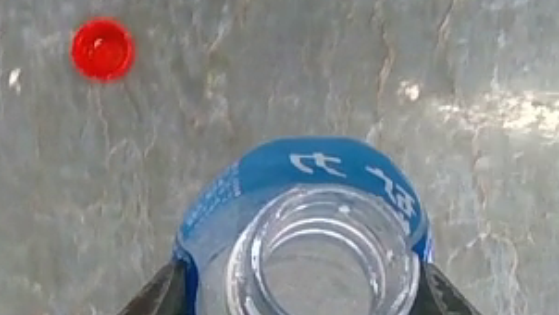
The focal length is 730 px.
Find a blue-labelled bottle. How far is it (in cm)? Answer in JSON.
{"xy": [304, 245], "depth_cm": 12.5}
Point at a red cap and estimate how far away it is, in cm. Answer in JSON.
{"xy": [102, 49], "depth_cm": 36.3}
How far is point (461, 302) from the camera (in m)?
0.116
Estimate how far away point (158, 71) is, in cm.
36.8
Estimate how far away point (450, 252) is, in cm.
35.9
